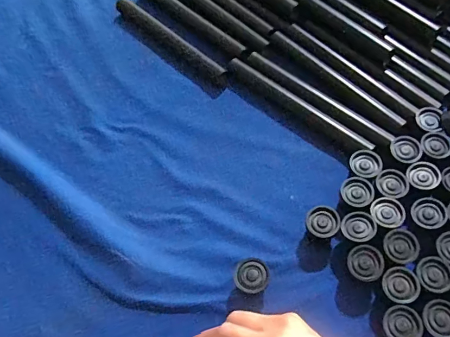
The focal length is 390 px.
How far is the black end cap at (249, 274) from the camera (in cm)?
39.9
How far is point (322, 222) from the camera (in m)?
0.411
